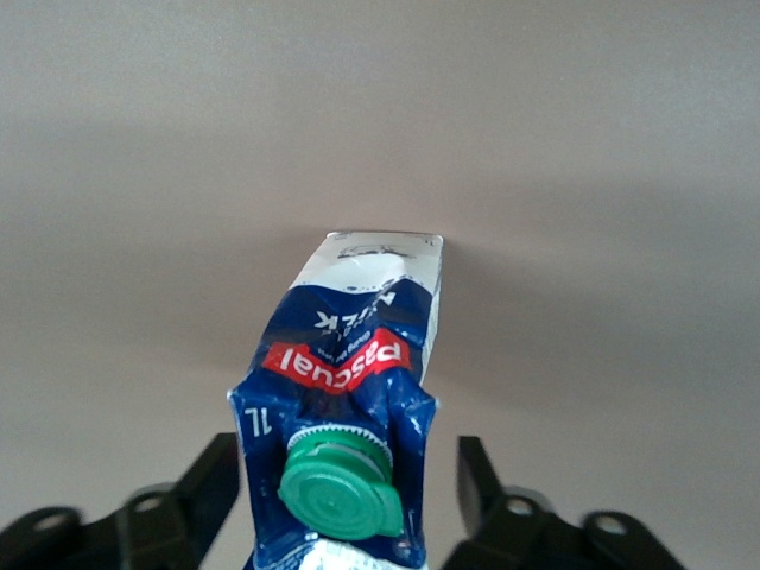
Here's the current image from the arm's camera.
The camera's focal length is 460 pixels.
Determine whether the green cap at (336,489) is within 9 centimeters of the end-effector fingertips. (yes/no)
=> yes
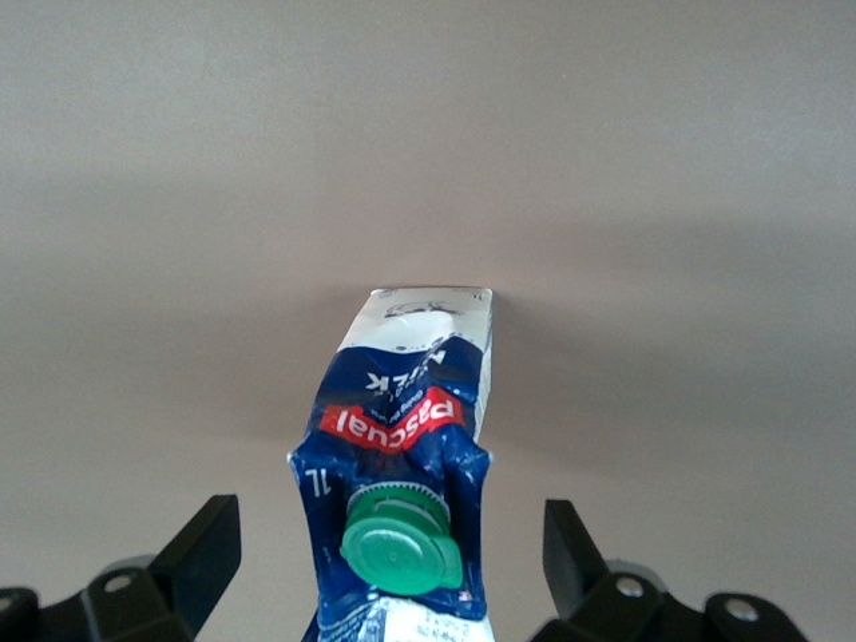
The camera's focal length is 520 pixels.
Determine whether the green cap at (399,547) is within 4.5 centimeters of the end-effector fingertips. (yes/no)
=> yes
